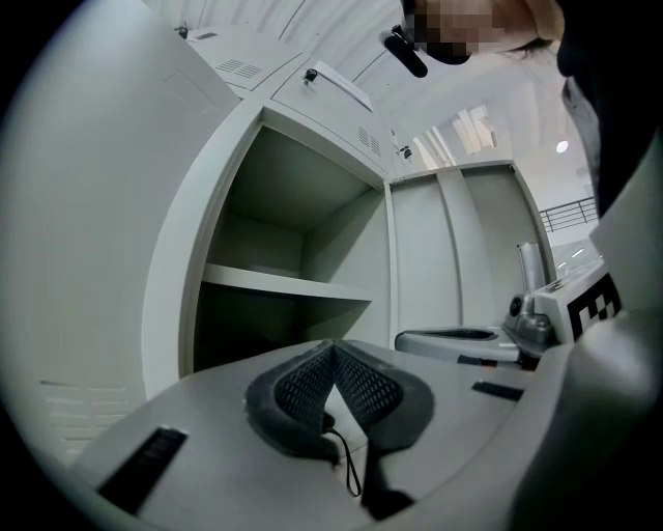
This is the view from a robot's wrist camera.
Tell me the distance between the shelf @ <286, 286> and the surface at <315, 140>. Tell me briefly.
Just about 220 millimeters.
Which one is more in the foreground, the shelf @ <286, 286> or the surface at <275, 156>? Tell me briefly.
The shelf @ <286, 286> sits closer.
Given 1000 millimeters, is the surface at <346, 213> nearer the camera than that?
yes
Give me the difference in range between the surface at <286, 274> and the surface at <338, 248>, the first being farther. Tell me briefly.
The surface at <286, 274> is 143 millimeters farther back.
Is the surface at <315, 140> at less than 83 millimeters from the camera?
no
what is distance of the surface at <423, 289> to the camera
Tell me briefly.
About 214 millimeters from the camera.
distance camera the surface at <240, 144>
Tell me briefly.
The camera is 132 millimeters from the surface at <240, 144>.
